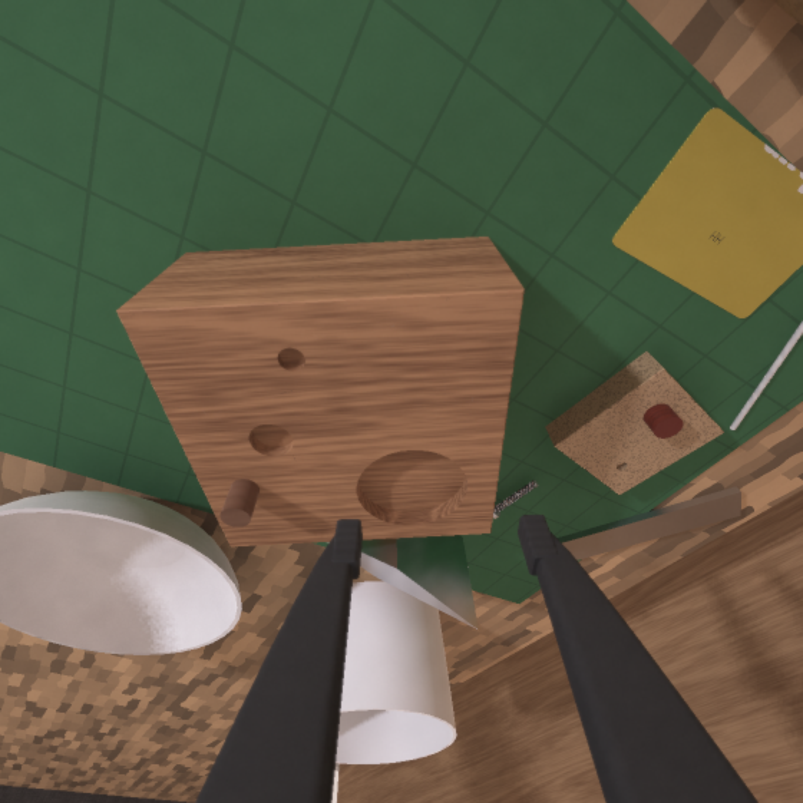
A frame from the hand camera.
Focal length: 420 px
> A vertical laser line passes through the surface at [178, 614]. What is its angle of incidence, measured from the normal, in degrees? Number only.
49
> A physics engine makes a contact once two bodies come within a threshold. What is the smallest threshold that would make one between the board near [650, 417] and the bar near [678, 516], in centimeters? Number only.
5.1
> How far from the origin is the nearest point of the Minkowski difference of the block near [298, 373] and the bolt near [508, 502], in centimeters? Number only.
4.5
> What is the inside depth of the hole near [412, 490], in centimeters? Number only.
0.8
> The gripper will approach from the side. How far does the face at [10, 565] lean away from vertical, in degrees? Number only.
41
